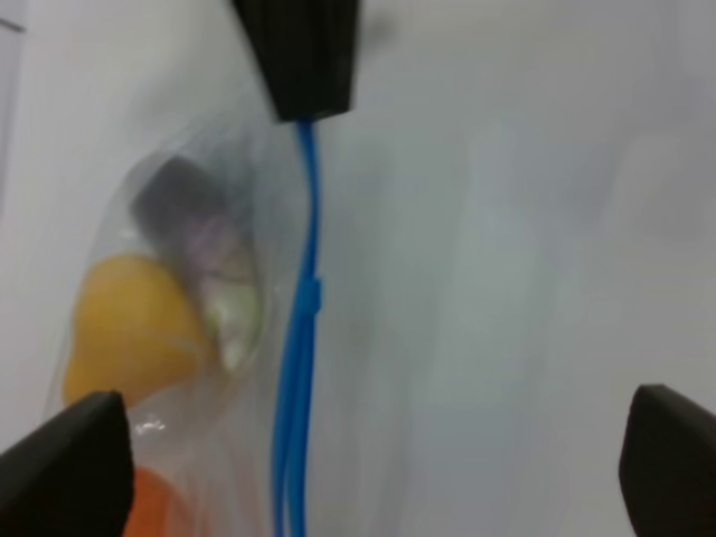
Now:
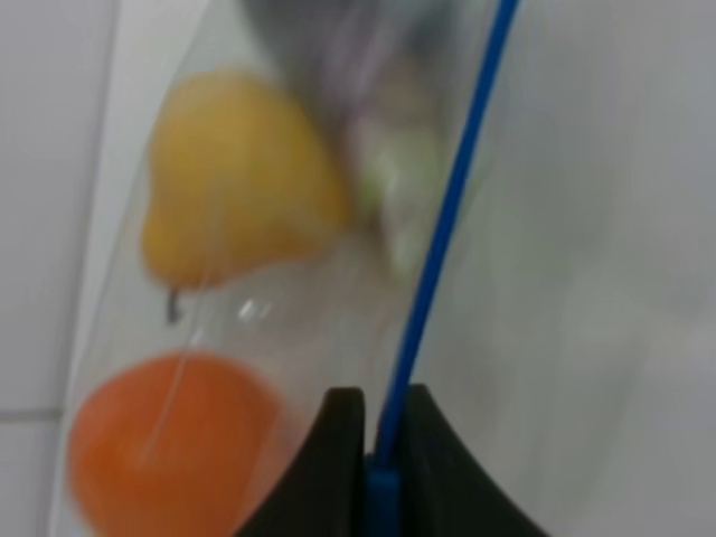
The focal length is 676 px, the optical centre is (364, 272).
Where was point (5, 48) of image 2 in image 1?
out of view
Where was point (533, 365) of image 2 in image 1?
[344, 444]
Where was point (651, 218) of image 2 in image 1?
[391, 344]
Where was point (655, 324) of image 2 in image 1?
[403, 404]
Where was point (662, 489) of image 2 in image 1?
[423, 500]
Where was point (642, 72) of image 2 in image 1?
[374, 264]
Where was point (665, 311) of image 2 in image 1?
[406, 395]
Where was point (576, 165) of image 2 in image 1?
[349, 318]
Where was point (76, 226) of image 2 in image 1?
out of view
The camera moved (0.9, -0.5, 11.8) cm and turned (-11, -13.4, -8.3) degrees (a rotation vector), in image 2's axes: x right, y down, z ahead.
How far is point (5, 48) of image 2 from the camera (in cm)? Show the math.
In image 1: out of view, so can't triangulate
Depth ≈ 37.9 cm
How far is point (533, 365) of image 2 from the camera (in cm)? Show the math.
In image 1: (344, 444)
Lens distortion: small
Corrected for the turn = (344, 444) rotated by (11, 13.4, 8.3) degrees = (487, 319)
Parallax in x = 487 − 533 = -46 px
Pixels from centre = 487 − 364 = 123 px
Depth = (focal length × move right − pixels from centre × move ahead) / parallax = (676 × 0.9 − 123 × 11.8) / (-46) = (608.4 − 1451.4) / (-46) = -843 / (-46) = 18.3 cm
